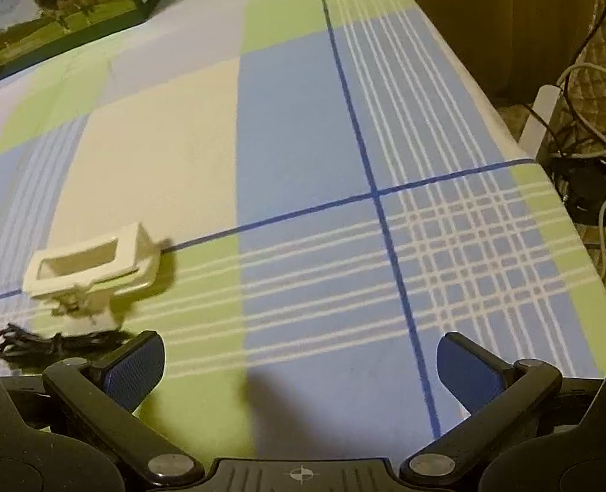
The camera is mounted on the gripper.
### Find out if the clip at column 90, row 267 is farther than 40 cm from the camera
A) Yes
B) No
B) No

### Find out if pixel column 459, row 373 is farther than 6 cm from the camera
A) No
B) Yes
B) Yes

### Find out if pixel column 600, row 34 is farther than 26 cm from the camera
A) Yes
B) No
A) Yes

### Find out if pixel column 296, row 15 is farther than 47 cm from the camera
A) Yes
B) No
B) No

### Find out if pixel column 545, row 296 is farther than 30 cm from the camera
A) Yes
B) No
B) No

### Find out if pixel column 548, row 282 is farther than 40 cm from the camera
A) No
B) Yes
A) No

